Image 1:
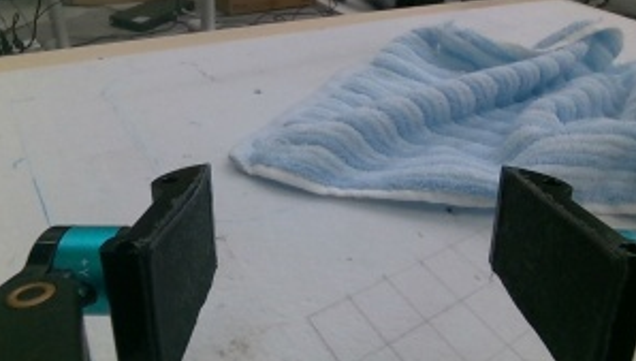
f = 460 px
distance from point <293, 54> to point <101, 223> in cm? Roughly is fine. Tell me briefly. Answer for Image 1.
Looks like 23 centimetres.
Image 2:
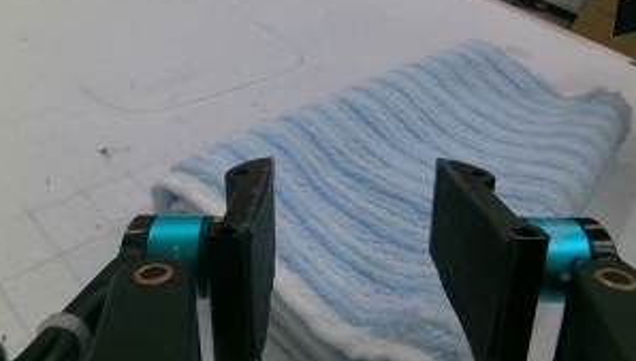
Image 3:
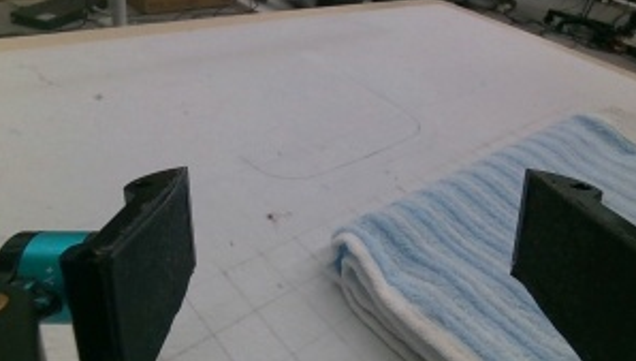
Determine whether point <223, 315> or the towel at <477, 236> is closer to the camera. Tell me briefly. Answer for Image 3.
Closer: point <223, 315>
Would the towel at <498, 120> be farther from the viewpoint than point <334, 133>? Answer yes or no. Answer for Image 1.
yes
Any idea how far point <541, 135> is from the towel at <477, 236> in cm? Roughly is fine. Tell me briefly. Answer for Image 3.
Roughly 15 centimetres in a straight line.
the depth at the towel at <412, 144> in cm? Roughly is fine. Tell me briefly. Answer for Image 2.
About 23 centimetres.
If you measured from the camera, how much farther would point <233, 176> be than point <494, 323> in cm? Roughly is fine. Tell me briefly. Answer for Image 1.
Around 6 centimetres, I think.
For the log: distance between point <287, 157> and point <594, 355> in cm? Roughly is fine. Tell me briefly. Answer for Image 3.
Approximately 21 centimetres.
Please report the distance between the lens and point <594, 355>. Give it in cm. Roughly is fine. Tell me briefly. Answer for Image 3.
Close to 8 centimetres.
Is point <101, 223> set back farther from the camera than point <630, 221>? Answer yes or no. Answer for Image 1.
no
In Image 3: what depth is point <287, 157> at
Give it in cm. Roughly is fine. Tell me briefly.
The depth is 28 centimetres.
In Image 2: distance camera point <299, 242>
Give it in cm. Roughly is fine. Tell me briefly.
Around 17 centimetres.
